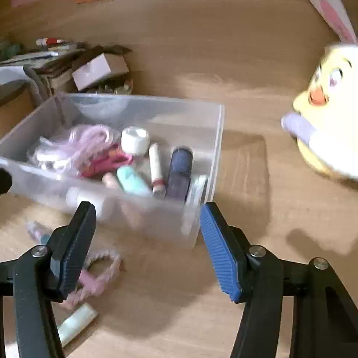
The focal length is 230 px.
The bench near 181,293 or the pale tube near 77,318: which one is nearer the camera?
the pale tube
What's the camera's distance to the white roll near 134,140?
approximately 29.6 cm
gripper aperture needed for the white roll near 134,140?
approximately 4.0 cm
